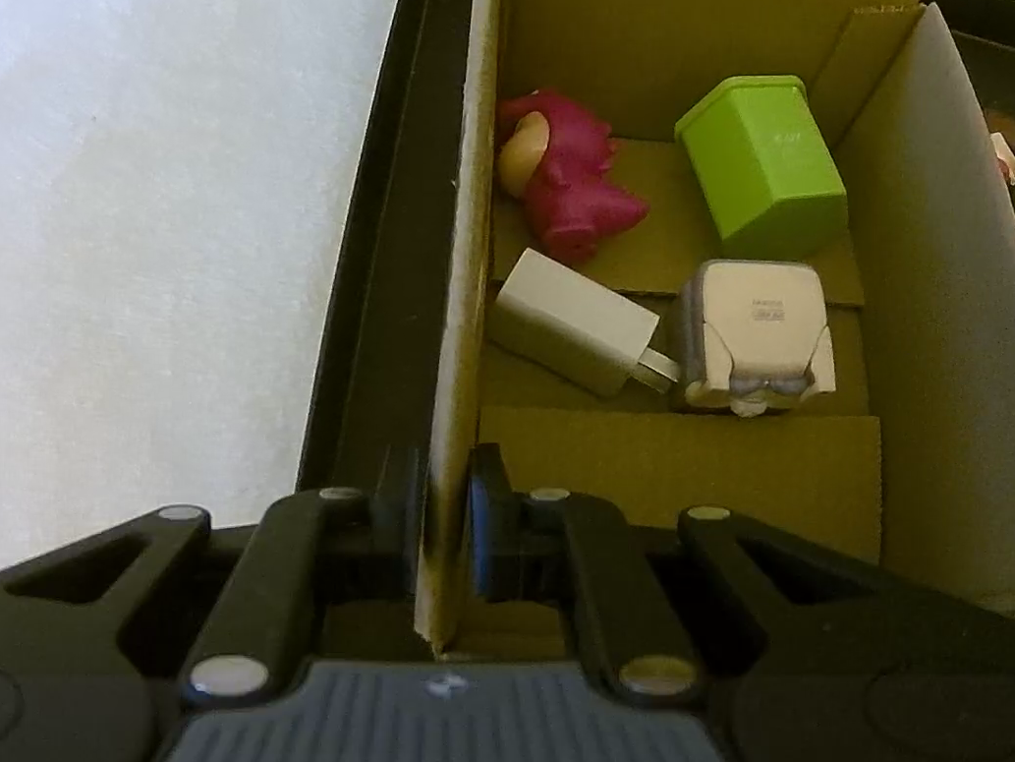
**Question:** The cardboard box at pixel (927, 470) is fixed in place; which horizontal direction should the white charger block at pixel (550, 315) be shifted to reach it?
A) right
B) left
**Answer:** A) right

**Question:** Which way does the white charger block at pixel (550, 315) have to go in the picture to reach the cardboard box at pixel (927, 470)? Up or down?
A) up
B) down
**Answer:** B) down

